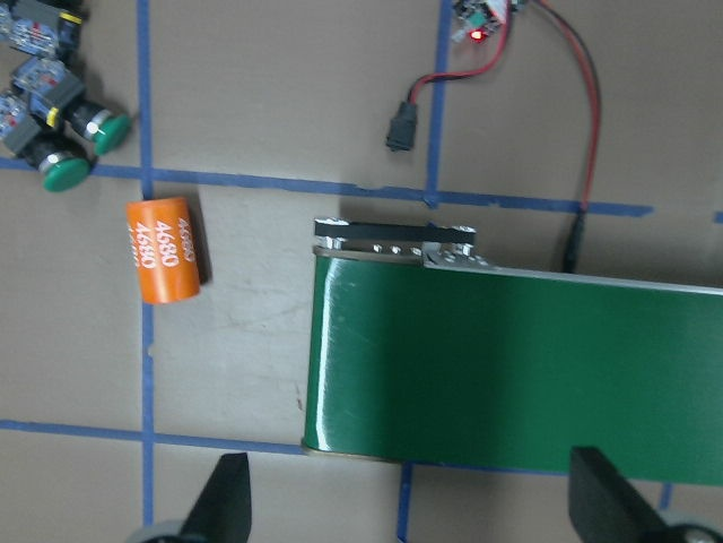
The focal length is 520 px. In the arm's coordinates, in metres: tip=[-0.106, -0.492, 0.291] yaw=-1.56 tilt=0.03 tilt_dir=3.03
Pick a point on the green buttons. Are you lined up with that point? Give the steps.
Green buttons: pixel (66, 174)
Going straight down, the gripper lands at: (385, 307)
Error right in the picture: about -0.254 m
Error up in the picture: about 0.102 m
Picture right, in the arm's axes = (cos(yaw), sin(yaw)) = (cos(-1.56), sin(-1.56)) = (0.011, -1.000)
Picture up, in the arm's axes = (-sin(yaw), cos(yaw)) = (1.000, 0.011)
Move = error right * picture right + error up * picture up = -0.254 * (0.011, -1.000) + 0.102 * (1.000, 0.011) = (0.099, 0.255) m
New position = tip + move = (-0.106, -0.492) + (0.099, 0.255) = (-0.007, -0.237) m
Length of the move = sqrt(0.099^2 + 0.255^2) = 0.274 m
Lined up (within 0.02 m)? 0.274 >= 0.02, so no
